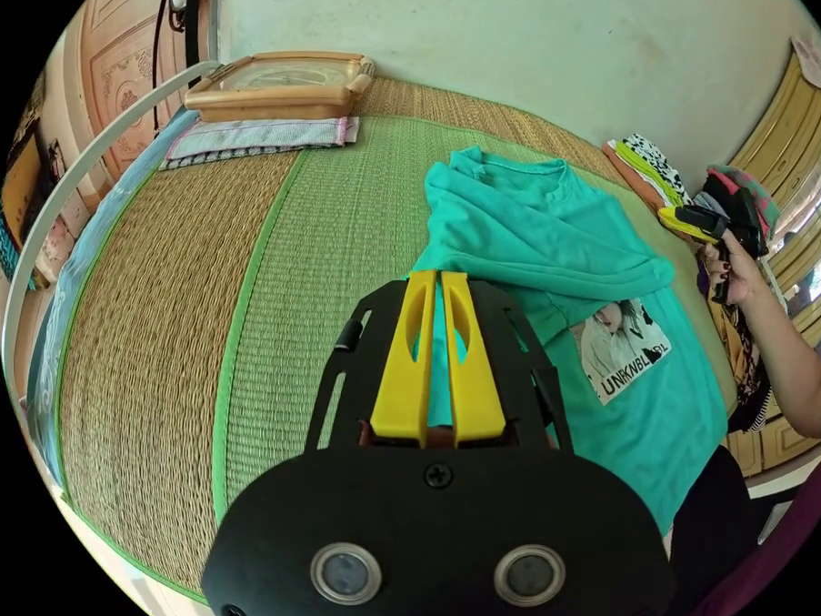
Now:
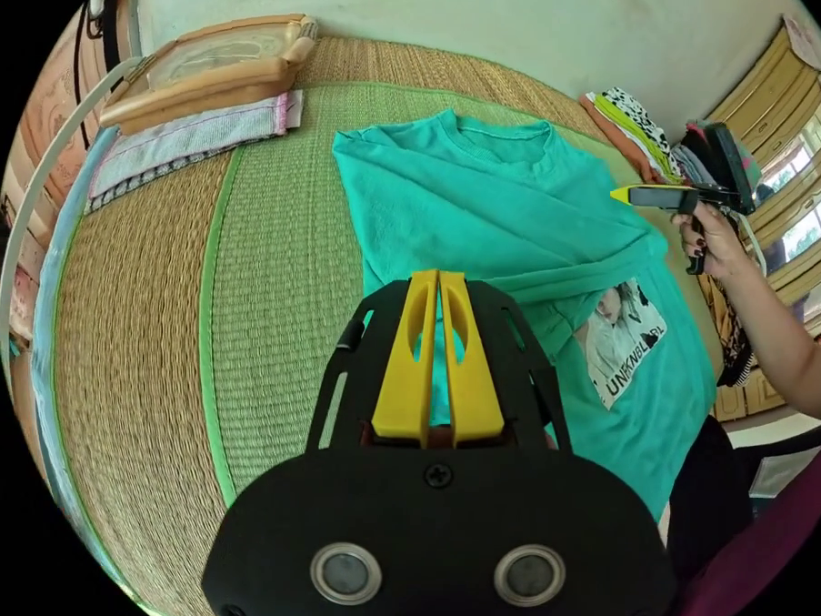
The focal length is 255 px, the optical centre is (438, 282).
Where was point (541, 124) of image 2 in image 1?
[557, 162]
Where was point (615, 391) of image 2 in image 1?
[610, 391]
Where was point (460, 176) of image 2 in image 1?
[479, 195]
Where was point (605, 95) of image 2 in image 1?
[625, 141]
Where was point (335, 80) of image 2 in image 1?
[385, 113]
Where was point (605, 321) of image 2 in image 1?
[603, 328]
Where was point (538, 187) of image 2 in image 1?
[549, 212]
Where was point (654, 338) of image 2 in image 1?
[656, 354]
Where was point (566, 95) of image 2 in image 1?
[590, 143]
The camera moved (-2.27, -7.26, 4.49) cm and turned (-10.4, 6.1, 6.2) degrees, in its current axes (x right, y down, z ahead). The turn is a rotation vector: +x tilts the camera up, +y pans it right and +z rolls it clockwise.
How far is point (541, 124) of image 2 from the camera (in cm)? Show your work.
In image 1: (557, 162)
Lens distortion: too large to triangulate
Depth ≈ 42.9 cm
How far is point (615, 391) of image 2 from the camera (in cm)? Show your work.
In image 1: (610, 391)
Lens distortion: too large to triangulate
Depth ≈ 25.5 cm
